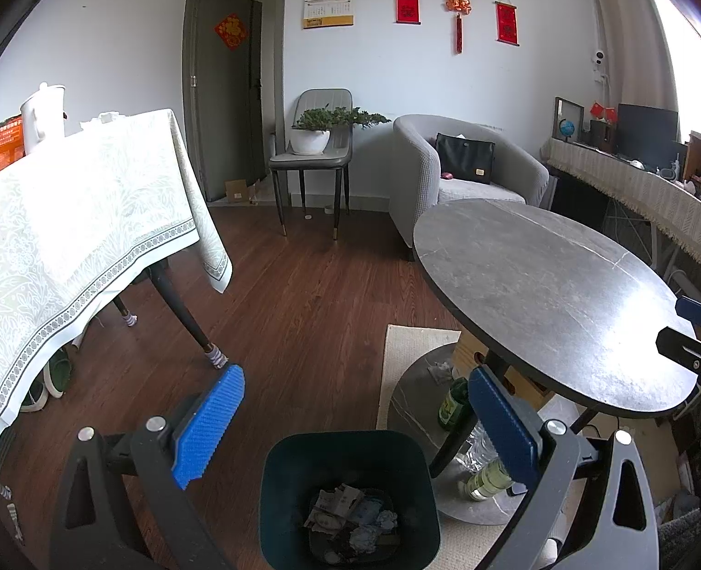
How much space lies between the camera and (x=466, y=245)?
320 mm

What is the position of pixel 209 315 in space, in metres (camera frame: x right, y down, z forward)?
(-0.548, 0.119, 0.997)

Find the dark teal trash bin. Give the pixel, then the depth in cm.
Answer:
[350,501], 46.5 cm

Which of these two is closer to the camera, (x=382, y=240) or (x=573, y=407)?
(x=573, y=407)

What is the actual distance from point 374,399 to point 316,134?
1.27m

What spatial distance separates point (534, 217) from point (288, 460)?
0.60 metres

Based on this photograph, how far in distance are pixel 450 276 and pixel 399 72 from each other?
165.9 cm

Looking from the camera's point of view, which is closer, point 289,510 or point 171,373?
point 289,510

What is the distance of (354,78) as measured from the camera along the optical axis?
1.39 metres

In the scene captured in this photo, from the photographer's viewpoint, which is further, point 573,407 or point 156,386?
point 156,386

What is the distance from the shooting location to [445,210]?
1.380 ft

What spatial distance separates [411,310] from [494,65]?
156.8 cm

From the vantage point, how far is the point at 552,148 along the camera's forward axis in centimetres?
129.1

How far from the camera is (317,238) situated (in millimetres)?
1523

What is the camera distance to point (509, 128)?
1.37 meters

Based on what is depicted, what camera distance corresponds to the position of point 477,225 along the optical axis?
1.235 ft

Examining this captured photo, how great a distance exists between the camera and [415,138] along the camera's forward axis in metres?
1.03

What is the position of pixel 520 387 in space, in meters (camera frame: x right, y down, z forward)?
(0.195, 0.118, 0.268)

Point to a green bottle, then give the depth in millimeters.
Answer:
(450, 402), 459 millimeters
